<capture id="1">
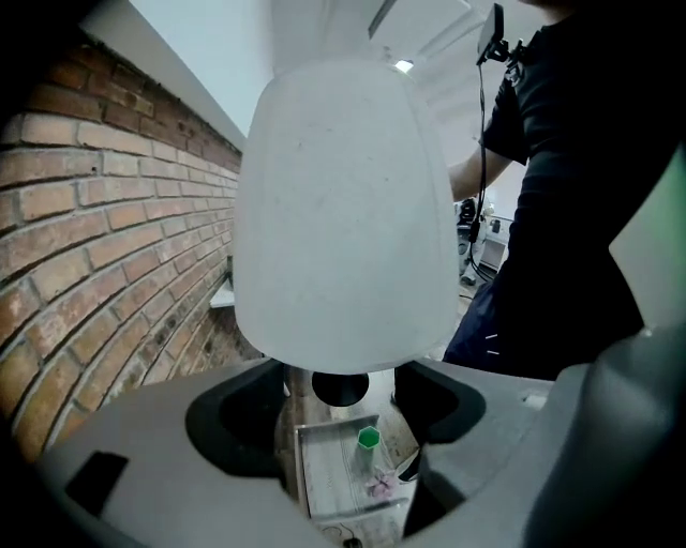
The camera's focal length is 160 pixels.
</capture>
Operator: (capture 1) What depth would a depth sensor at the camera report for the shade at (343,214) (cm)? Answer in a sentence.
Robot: The depth is 5.0 cm.
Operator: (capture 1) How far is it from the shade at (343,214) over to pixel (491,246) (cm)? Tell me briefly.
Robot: roughly 443.2 cm
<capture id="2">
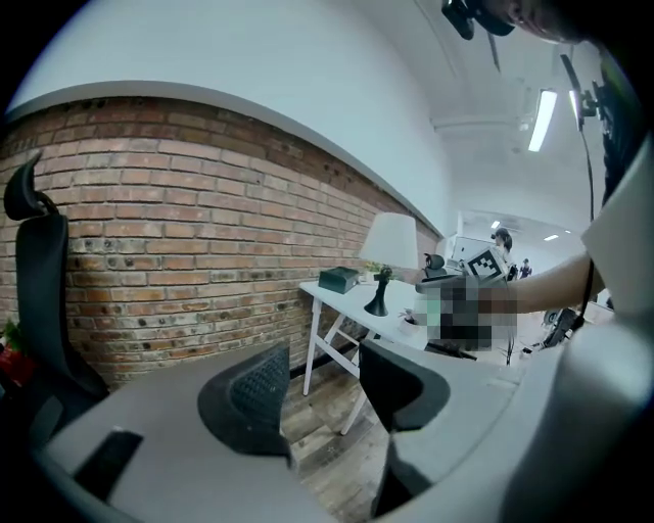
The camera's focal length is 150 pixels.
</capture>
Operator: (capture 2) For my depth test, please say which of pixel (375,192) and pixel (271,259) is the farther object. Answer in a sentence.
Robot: That's pixel (375,192).
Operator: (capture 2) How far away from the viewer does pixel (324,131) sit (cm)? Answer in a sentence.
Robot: It's about 55.2 cm away.
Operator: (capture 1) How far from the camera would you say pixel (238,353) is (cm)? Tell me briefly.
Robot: Approximately 68.9 cm.
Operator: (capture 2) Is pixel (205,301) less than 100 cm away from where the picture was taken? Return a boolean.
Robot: True
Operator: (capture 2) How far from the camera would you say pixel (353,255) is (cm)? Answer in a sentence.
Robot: Pixel (353,255) sits about 108.2 cm away.
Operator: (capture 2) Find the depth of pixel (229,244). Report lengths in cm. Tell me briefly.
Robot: About 56.1 cm.
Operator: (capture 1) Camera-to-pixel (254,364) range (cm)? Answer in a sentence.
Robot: The depth is 6.6 cm.
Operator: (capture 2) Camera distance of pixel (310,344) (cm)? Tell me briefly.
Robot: About 76.4 cm from the camera.
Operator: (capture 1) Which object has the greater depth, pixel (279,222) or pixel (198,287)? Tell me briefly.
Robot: Pixel (198,287), by depth.
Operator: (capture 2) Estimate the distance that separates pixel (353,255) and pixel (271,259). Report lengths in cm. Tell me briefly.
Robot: Straight line: 58.8 cm.
